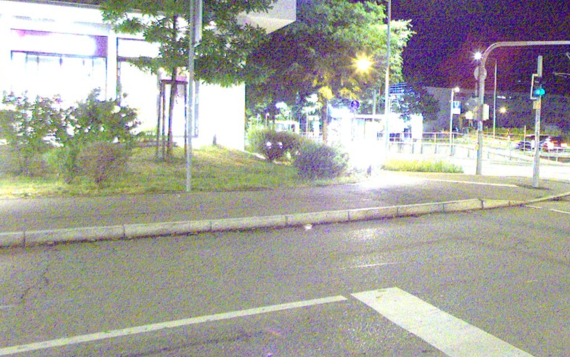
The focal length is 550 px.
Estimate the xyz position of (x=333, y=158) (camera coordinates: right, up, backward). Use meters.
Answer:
(1.12, 0.44, -12.53)

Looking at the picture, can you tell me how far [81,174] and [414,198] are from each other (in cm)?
644

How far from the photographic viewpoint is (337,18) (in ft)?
103

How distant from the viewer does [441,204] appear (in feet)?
31.9

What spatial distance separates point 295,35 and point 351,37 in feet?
27.7

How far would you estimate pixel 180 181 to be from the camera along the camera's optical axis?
34.0 ft

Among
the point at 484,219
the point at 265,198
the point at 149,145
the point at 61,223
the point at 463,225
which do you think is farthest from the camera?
the point at 149,145

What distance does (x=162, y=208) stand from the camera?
8.23 metres

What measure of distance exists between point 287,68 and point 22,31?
15600 millimetres

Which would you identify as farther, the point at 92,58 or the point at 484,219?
the point at 92,58

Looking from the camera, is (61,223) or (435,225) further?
(435,225)

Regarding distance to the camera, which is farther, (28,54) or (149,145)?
(28,54)

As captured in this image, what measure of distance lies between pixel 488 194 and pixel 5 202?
8156 millimetres

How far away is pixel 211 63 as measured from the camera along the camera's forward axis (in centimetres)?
1361

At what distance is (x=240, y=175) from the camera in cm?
1198

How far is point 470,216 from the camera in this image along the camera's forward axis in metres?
8.66

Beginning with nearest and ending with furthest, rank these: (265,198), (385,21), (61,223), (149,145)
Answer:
(61,223) → (265,198) → (149,145) → (385,21)

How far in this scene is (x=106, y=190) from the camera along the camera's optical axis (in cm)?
929

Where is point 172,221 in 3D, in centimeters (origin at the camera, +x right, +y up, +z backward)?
(-143, -52, -750)

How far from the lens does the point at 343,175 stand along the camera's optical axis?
1222 centimetres

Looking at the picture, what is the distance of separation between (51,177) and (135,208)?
309 cm

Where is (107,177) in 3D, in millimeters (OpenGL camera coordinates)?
(-3185, 49, -10655)

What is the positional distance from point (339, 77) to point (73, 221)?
79.8 feet
